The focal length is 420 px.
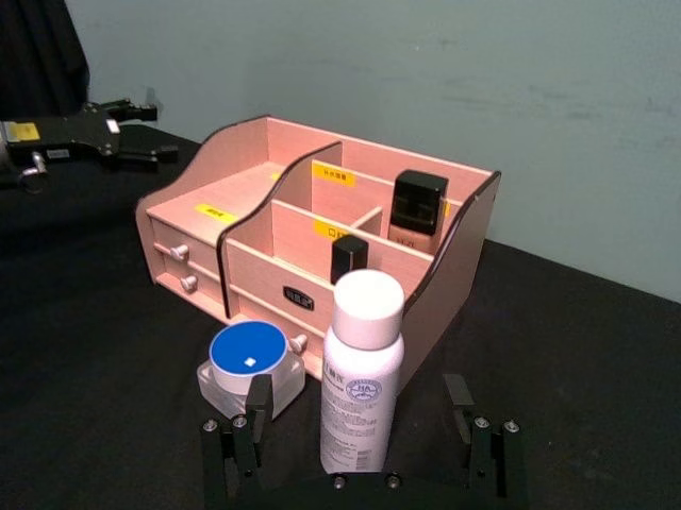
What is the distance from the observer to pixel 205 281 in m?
0.398

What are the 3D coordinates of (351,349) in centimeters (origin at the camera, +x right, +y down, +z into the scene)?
(0.7, 4.7, 20.9)

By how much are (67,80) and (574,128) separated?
1.002 metres

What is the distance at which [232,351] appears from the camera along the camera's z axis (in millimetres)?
289

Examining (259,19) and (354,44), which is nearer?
(354,44)

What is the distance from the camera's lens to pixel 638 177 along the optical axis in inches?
16.87

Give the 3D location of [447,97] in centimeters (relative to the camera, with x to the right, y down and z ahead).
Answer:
(13.3, -19.2, 50.6)

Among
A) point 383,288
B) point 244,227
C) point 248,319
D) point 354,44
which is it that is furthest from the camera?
point 354,44

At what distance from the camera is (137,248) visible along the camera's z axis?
492mm

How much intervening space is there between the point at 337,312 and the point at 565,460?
8.35 inches

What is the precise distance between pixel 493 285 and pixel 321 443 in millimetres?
271

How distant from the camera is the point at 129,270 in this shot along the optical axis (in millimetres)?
455

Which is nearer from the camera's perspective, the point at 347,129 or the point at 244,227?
the point at 244,227

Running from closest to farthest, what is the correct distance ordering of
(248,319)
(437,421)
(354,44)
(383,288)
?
1. (383,288)
2. (437,421)
3. (248,319)
4. (354,44)

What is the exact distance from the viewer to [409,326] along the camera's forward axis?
284 millimetres

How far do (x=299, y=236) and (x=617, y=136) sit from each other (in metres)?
0.340

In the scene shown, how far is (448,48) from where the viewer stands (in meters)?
0.481

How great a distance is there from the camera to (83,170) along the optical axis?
68.1cm

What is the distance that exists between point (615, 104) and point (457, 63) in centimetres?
17.1

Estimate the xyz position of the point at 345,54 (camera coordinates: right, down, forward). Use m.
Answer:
(0.010, -0.270, 0.561)

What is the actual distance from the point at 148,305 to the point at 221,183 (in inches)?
5.84

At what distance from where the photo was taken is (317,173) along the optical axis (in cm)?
40.9

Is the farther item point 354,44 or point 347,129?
point 347,129
